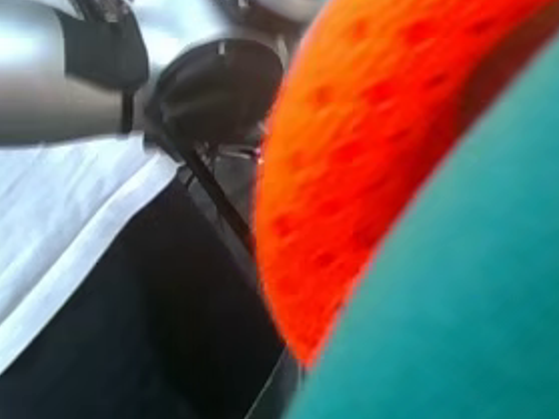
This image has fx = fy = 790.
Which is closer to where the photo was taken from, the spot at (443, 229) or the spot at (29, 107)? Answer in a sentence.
In this photo, of the spot at (443, 229) and the spot at (29, 107), the one closer to the camera is the spot at (443, 229).

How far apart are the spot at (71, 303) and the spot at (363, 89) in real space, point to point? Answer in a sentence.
The distance separating the spot at (71, 303) and the spot at (363, 89) is roughly 599 mm.

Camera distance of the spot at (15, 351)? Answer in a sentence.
The range from the camera to the spot at (15, 351) is 603 mm.

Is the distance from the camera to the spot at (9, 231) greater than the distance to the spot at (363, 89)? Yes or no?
yes

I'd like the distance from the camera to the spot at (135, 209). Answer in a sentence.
The depth of the spot at (135, 209) is 664 mm.

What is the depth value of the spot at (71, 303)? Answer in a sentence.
The spot at (71, 303) is at a depth of 632 mm.

